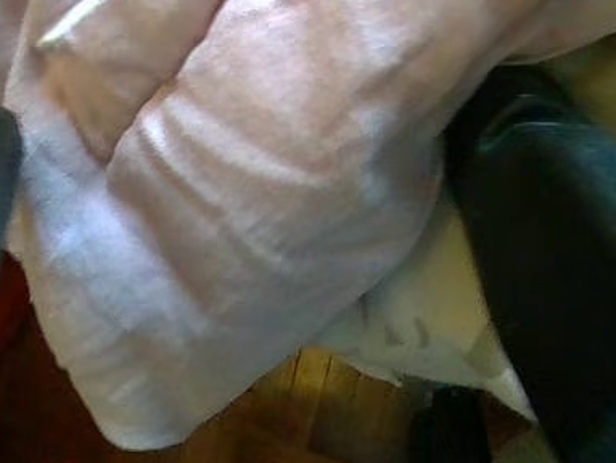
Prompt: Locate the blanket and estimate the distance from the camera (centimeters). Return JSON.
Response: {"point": [246, 79], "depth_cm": 8}

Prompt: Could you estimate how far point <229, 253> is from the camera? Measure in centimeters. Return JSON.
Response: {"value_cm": 9}

